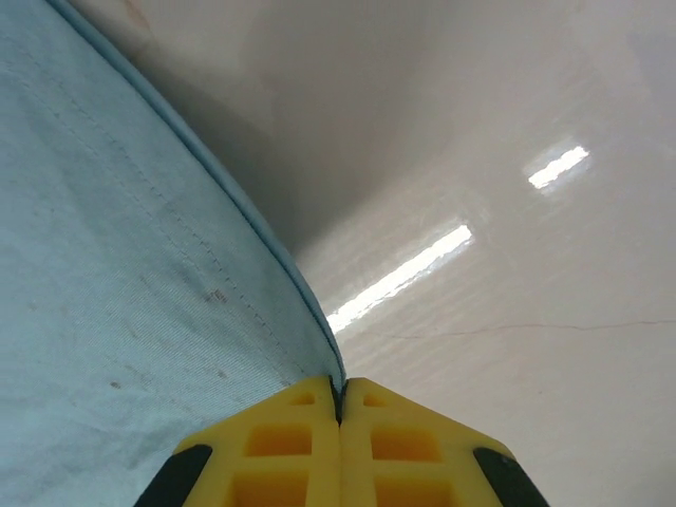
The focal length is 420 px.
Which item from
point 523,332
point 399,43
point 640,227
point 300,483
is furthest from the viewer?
point 523,332

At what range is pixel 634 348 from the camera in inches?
5.44

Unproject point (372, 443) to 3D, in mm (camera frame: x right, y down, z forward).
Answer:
(6, 31, 69)

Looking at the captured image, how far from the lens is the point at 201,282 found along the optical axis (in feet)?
0.351

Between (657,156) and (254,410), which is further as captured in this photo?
(657,156)

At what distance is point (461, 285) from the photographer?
12.9 cm

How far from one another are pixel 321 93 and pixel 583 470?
181 mm

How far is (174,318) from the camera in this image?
112 millimetres

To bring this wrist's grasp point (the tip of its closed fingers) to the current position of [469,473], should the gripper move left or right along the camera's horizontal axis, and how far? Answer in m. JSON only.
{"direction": "right", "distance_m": 0.017}

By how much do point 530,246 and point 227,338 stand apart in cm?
9.1

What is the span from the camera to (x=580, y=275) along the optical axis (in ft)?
0.411

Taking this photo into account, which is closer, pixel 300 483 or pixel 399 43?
pixel 300 483

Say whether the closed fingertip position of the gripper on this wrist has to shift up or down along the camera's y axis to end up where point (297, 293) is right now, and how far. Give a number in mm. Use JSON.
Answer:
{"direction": "up", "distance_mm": 24}

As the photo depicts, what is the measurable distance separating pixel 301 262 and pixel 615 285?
9.7 cm

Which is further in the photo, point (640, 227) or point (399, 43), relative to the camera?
point (640, 227)

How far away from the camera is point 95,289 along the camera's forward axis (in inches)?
4.46

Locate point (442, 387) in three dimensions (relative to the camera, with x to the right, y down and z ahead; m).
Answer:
(0.039, 0.049, 0.151)

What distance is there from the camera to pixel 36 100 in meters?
0.096

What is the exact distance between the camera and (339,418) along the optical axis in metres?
0.073

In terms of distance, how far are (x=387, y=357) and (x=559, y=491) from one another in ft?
0.360

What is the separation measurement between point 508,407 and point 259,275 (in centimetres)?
11.2

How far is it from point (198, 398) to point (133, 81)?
9.0 centimetres

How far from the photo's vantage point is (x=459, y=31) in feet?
0.312

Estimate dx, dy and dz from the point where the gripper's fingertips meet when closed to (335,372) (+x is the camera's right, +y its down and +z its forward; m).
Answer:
(-0.002, -0.006, 0.003)

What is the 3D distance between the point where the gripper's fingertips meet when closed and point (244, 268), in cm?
3.9

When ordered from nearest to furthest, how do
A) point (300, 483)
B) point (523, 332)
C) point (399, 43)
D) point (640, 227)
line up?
point (300, 483) < point (399, 43) < point (640, 227) < point (523, 332)

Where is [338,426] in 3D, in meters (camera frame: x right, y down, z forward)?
(0.000, 0.029, 0.070)
